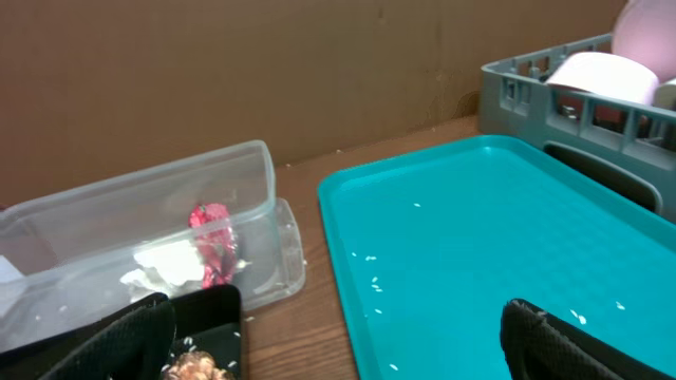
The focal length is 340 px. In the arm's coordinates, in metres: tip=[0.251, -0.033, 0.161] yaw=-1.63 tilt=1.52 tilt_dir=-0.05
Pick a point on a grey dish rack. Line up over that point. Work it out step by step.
Grey dish rack: at (608, 135)
Spot straight below the gripper: below the picture
Gap right in the picture ≈ 0.277 m
Gap up in the picture ≈ 0.283 m
Picture right, in the arm's axes = (cos(yaw), sin(yaw)) = (cos(-1.63), sin(-1.63)) = (-0.059, -0.998)
Picture up, in the arm's axes = (-sin(yaw), cos(yaw)) = (0.998, -0.059)
Move = gap right · picture right + gap up · picture up = 0.277 · (-0.059, -0.998) + 0.283 · (0.998, -0.059) = (0.266, -0.293) m
Target = tip + move = (0.251, -0.033) + (0.266, -0.293) = (0.517, -0.326) m
Distance to move = √(0.266² + (-0.293)²) = 0.396 m
Already lined up (within 0.02 m)? 0.396 ≥ 0.02, so no
